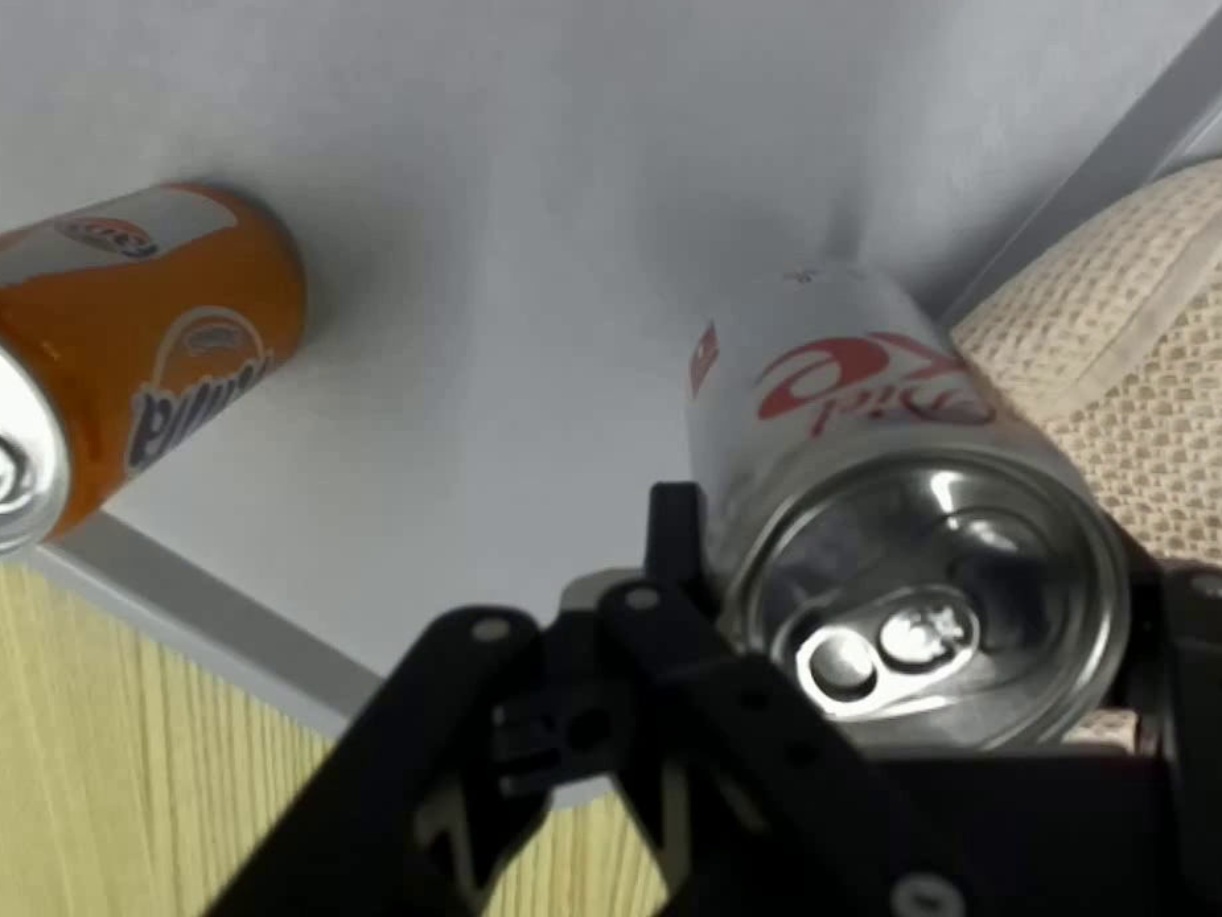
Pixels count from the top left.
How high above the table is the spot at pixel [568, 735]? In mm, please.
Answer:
The spot at pixel [568, 735] is 170 millimeters above the table.
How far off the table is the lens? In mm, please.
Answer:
The lens's height over the table is 258 millimeters.
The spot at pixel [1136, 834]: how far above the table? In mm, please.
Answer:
The spot at pixel [1136, 834] is 193 millimeters above the table.
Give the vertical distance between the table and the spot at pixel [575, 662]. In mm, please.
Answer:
The spot at pixel [575, 662] is 163 millimeters above the table.
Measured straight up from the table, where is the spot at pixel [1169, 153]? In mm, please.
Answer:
The spot at pixel [1169, 153] is 17 millimeters above the table.
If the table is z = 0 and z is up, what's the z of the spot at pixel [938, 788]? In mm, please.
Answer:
Measured up from the table, the spot at pixel [938, 788] is at 188 millimeters.
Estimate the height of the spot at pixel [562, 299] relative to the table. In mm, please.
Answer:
Measured up from the table, the spot at pixel [562, 299] is at 0 millimeters.
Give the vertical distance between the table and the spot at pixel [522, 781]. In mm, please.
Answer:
Measured up from the table, the spot at pixel [522, 781] is at 174 millimeters.
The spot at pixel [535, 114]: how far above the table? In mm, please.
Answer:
The spot at pixel [535, 114] is 0 millimeters above the table.
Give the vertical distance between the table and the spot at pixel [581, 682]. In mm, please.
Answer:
Measured up from the table, the spot at pixel [581, 682] is at 167 millimeters.
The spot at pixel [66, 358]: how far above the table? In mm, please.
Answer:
Measured up from the table, the spot at pixel [66, 358] is at 99 millimeters.
